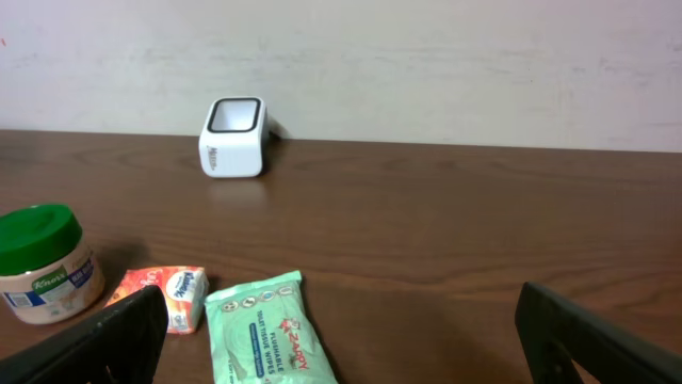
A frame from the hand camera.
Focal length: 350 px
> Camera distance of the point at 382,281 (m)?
Looks like 0.330m.
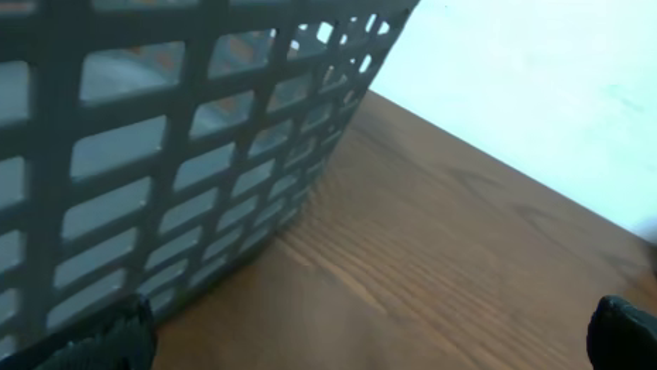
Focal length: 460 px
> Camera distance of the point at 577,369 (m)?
Looks like 0.347m.
